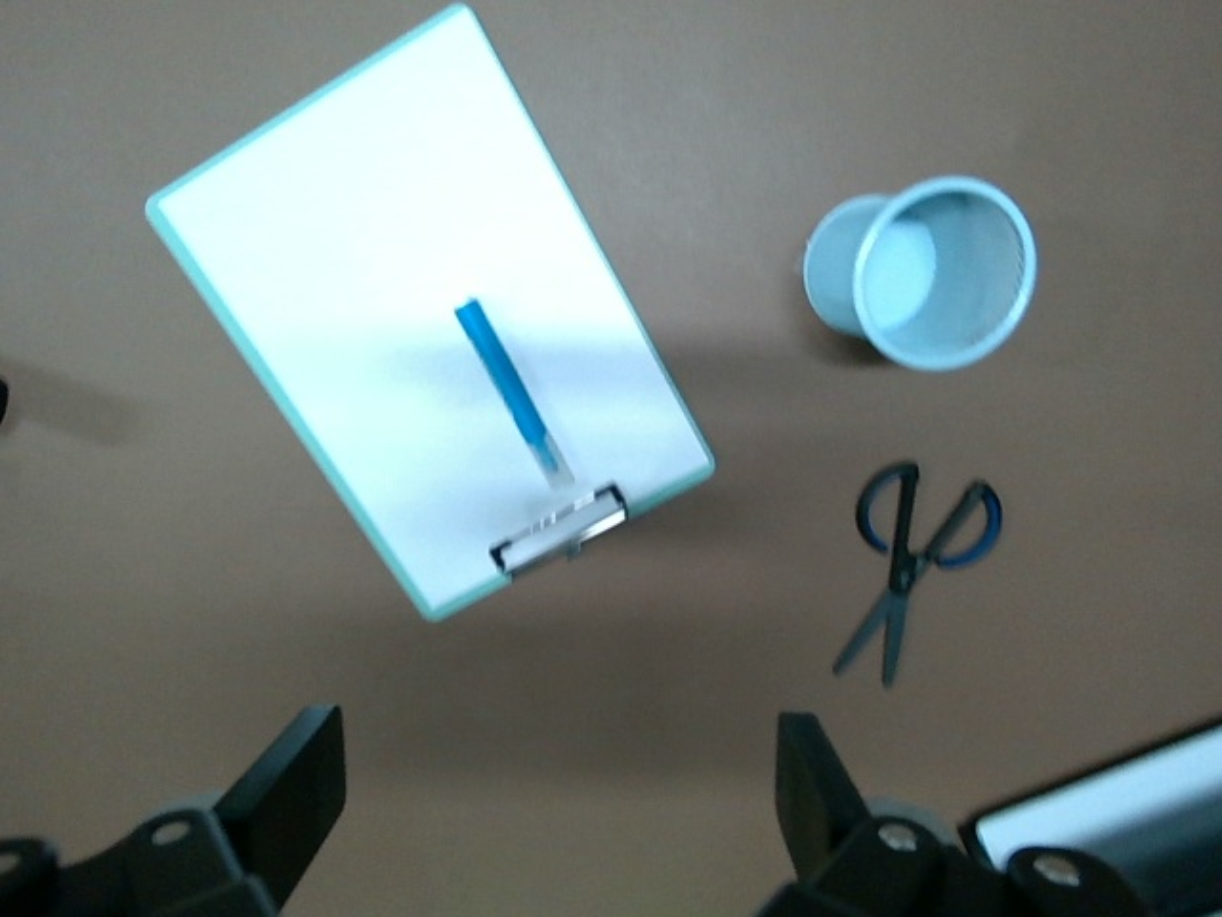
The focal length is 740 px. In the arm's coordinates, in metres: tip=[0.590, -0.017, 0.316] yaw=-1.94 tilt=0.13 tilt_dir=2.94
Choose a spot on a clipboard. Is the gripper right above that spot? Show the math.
Clipboard: pixel (405, 195)
Where the gripper would land: (582, 437)
Offset right in the picture ~ -0.100 m
Offset up in the picture ~ 0.147 m
Picture right, in the arm's axes = (cos(yaw), sin(yaw)) = (cos(-1.94), sin(-1.94)) = (-0.361, -0.933)
Picture up, in the arm's axes = (-sin(yaw), cos(yaw)) = (0.933, -0.361)
Move = offset right * picture right + offset up * picture up = -0.100 * (-0.361, -0.933) + 0.147 * (0.933, -0.361) = (0.173, 0.040) m
New position = tip + move = (0.590, -0.017) + (0.173, 0.040) = (0.763, 0.023) m
Distance to move = sqrt(0.173**2 + 0.040**2) = 0.178 m
Lined up (within 0.02 m)? 0.178 >= 0.02, so no
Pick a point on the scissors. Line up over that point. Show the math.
Scissors: pixel (909, 564)
Where the gripper would land: (582, 437)
Offset right in the picture ~ 0.219 m
Offset up in the picture ~ -0.092 m
Picture right, in the arm's axes = (cos(yaw), sin(yaw)) = (cos(-1.94), sin(-1.94)) = (-0.361, -0.933)
Picture up, in the arm's axes = (-sin(yaw), cos(yaw)) = (0.933, -0.361)
Move = offset right * picture right + offset up * picture up = 0.219 * (-0.361, -0.933) + (-0.092) * (0.933, -0.361) = (-0.165, -0.171) m
New position = tip + move = (0.590, -0.017) + (-0.165, -0.171) = (0.425, -0.188) m
Distance to move = sqrt((-0.165)**2 + (-0.171)**2) = 0.238 m
Lined up before the move (within 0.02 m)? 0.238 >= 0.02, so no
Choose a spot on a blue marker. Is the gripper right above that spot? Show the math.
Blue marker: pixel (472, 319)
Where the gripper would land: (582, 437)
Offset right in the picture ~ -0.063 m
Offset up in the picture ~ 0.075 m
Picture right, in the arm's axes = (cos(yaw), sin(yaw)) = (cos(-1.94), sin(-1.94)) = (-0.361, -0.933)
Picture up, in the arm's axes = (-sin(yaw), cos(yaw)) = (0.933, -0.361)
Move = offset right * picture right + offset up * picture up = -0.063 * (-0.361, -0.933) + 0.075 * (0.933, -0.361) = (0.093, 0.032) m
New position = tip + move = (0.590, -0.017) + (0.093, 0.032) = (0.683, 0.015) m
Distance to move = sqrt(0.093**2 + 0.032**2) = 0.098 m
Lined up (within 0.02 m)? 0.098 >= 0.02, so no
